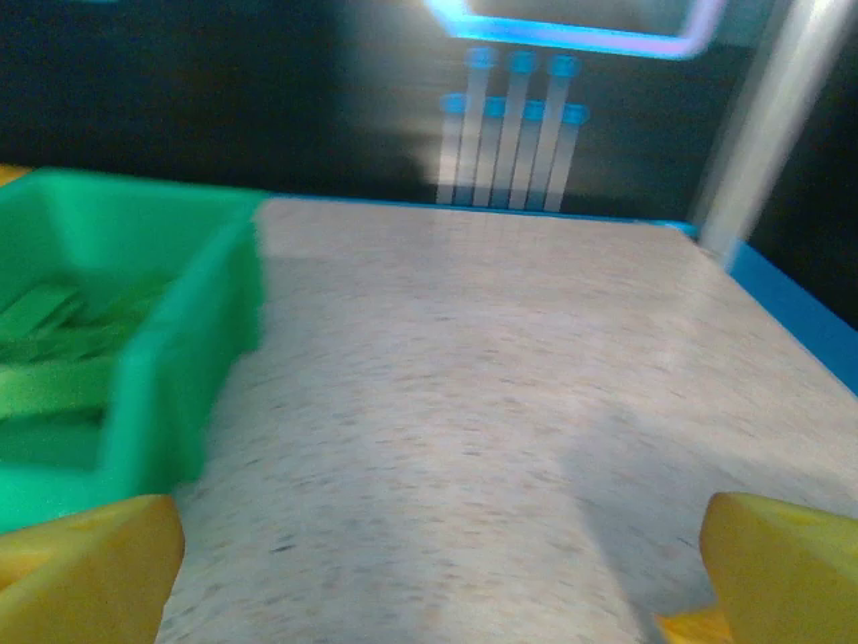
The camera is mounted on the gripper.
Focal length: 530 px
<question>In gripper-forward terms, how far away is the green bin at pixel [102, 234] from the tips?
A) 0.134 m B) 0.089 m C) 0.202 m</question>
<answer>C) 0.202 m</answer>
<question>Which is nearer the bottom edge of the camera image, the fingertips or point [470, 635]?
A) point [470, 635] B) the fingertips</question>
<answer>A) point [470, 635]</answer>
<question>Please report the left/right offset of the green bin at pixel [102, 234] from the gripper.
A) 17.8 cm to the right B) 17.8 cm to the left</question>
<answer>B) 17.8 cm to the left</answer>
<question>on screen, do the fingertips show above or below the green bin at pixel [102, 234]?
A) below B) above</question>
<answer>A) below</answer>
